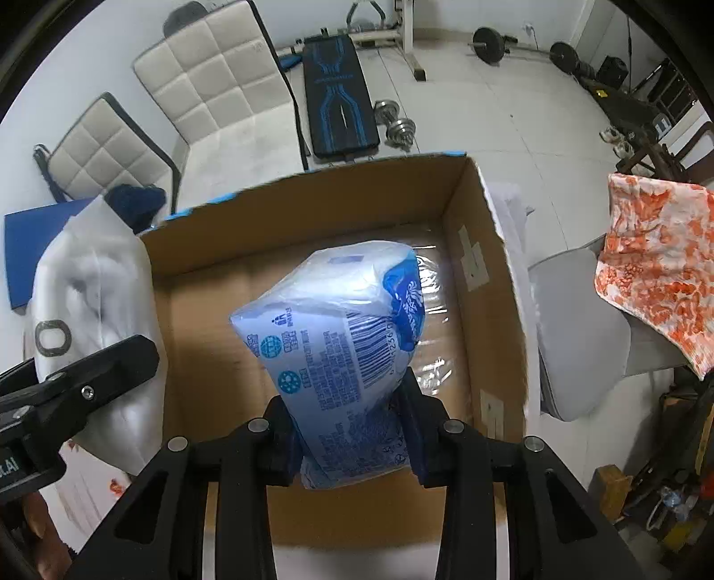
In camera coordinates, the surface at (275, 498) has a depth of 241 mm.
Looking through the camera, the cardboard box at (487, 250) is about 168 mm away.
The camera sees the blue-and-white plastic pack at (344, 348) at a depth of 78 mm.
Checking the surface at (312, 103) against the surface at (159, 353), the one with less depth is the surface at (159, 353).
